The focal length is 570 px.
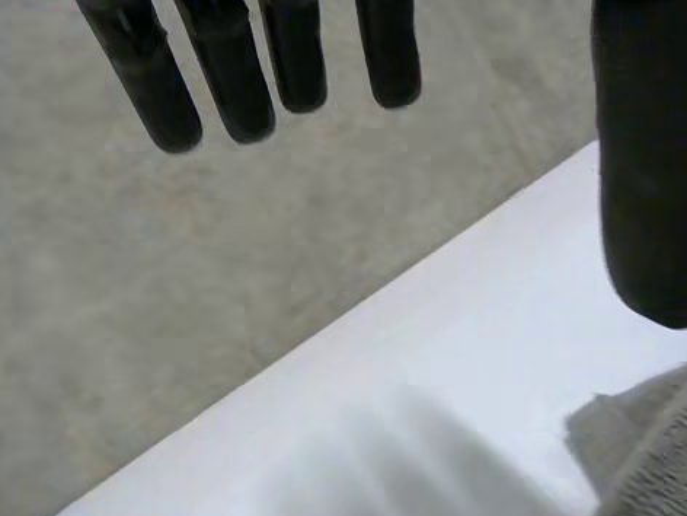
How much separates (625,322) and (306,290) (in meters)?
0.295

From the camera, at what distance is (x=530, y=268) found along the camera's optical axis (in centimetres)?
38.1

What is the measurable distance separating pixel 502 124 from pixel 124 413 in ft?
1.399

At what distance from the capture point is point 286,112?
0.497 m

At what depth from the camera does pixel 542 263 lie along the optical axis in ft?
1.245

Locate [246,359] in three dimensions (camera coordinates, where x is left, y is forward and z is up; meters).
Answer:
(0.083, 0.506, -0.087)

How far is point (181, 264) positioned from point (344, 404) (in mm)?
196

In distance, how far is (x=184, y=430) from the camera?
48.6cm

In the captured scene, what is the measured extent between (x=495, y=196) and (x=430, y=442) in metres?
0.320

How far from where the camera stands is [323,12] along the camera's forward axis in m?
0.496

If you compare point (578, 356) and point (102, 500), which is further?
point (102, 500)

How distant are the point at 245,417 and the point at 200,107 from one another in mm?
252

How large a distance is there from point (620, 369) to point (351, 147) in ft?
1.073

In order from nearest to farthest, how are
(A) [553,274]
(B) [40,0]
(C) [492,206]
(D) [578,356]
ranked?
1. (D) [578,356]
2. (A) [553,274]
3. (B) [40,0]
4. (C) [492,206]

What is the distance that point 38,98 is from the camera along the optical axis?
450 millimetres

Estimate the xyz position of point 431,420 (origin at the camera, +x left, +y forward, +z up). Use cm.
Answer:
(-4.7, 30.3, -8.5)

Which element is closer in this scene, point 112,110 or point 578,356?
point 578,356

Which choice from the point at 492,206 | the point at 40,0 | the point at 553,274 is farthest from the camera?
the point at 492,206

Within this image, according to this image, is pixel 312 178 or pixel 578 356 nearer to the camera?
pixel 578 356

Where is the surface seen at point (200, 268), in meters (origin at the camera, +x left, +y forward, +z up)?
(0.120, 0.491, -0.009)

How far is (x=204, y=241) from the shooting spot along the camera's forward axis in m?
0.490

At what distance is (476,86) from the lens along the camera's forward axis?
1.760 feet

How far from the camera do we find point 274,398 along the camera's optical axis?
445 mm
